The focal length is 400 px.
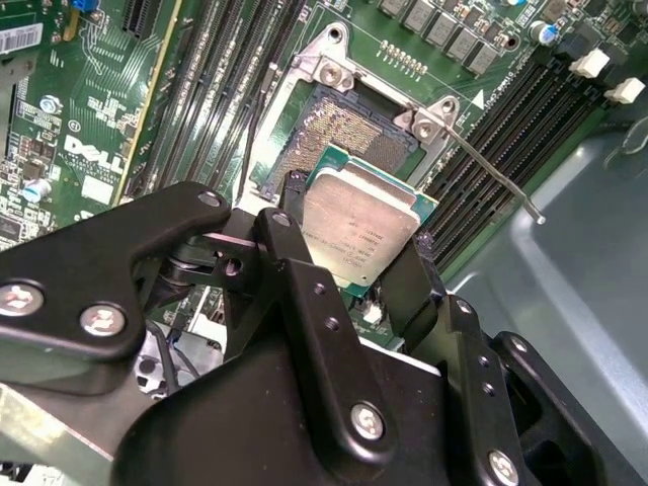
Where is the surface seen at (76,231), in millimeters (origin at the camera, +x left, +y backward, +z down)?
(46, -75, -2)

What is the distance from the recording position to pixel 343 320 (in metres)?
0.08

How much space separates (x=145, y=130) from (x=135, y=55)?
36mm

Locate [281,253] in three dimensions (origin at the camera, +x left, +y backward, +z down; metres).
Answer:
(0.010, -0.098, 0.003)

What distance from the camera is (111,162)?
0.18 metres

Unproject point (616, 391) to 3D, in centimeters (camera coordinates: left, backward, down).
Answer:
(-9.5, -12.8, 4.9)

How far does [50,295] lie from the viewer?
60 mm

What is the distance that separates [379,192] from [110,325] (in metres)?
0.10

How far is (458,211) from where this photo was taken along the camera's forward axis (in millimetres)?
199

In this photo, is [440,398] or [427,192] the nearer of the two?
[440,398]

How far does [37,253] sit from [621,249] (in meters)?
0.18

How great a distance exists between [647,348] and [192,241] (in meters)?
0.14

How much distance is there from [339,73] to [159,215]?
0.10 m

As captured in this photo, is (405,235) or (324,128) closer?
(405,235)

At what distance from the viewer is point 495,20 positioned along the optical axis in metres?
0.15

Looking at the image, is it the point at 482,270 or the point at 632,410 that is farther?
the point at 482,270

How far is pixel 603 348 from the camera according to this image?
5.42 inches

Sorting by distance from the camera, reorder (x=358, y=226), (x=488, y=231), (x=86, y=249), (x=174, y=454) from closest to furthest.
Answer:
(x=174, y=454) → (x=86, y=249) → (x=358, y=226) → (x=488, y=231)

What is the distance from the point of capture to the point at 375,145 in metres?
0.18

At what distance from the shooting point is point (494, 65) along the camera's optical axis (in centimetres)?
16.1

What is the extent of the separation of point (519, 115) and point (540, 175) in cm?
3.5

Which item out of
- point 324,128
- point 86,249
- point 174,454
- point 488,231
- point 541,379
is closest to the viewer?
point 174,454

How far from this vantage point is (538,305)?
0.17 metres
